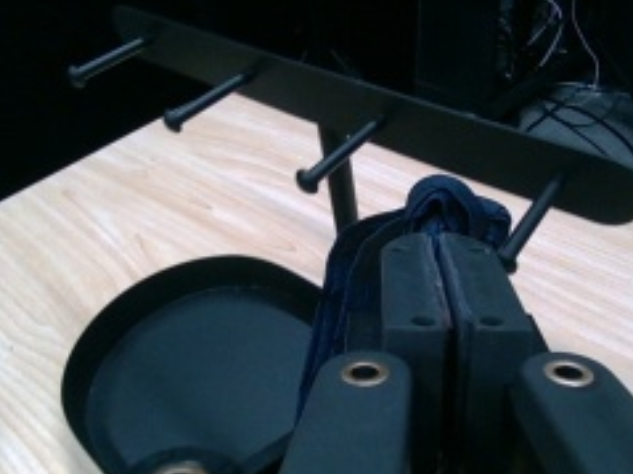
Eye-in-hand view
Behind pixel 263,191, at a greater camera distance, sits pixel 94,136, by 0.74 metres.
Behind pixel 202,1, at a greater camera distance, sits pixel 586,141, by 0.24 metres.
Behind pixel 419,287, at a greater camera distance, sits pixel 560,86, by 1.72 metres.
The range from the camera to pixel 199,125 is 0.61 metres.
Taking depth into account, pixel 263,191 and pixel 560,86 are 1.61 metres apart.
